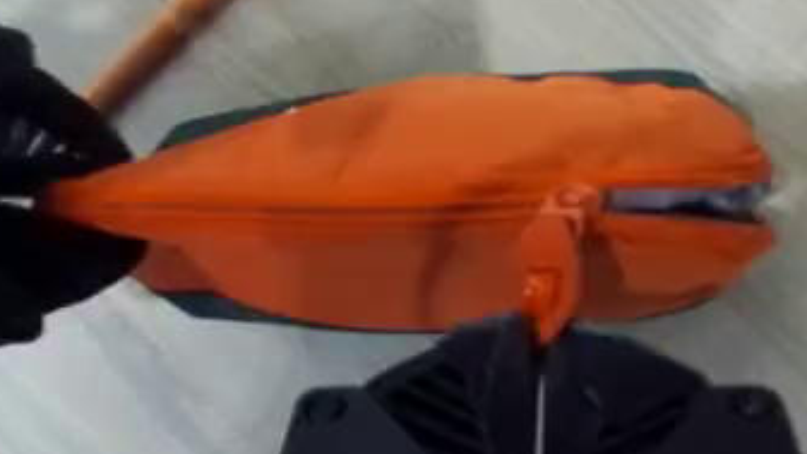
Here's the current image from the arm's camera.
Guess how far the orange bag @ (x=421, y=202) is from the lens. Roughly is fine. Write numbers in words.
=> Twenty-three centimetres
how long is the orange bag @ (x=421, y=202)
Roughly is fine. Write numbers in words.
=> Twenty centimetres
